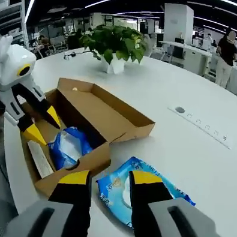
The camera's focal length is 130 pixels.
Between the box at pixel (109,115) and the potted green plant at pixel (112,43), the greater distance from the camera belongs to the potted green plant.
In camera coordinates, point (94,128) has a depth of 0.248 m.
The distance from the camera to the power strip at pixel (199,124) is 0.386 m.
From the camera's viewpoint, the farther of point (15,63) and point (77,110) is point (77,110).
The distance of the box at pixel (109,115) from the power strip at pixel (199,124) is about 0.319 m.
In this photo, of point (129,168) and point (90,19), the more distant one is point (90,19).
The range from the camera to point (57,19) is 4.341 m.
The camera's distance to point (202,32) comes out to 3.937 m.
